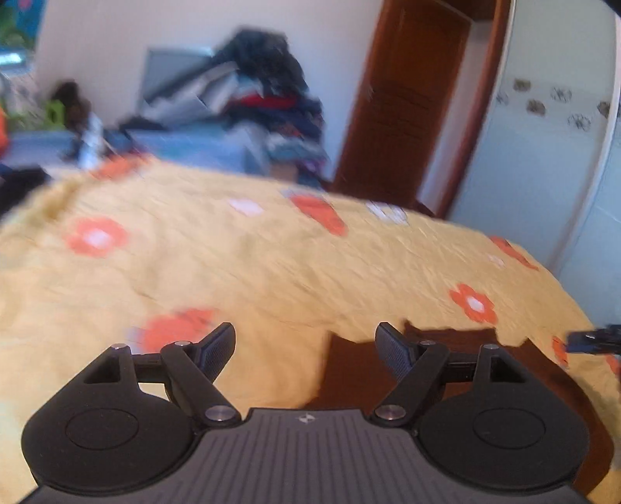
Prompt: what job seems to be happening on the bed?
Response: It looks like a garment is being laid out or folded on the bed.

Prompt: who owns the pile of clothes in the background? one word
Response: Unknown

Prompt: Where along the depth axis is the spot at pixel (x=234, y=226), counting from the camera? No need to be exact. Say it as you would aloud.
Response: forty-three centimetres

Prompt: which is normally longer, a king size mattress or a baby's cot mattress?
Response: A king size mattress is normally longer.

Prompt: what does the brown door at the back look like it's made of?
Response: Wood, by the look of it

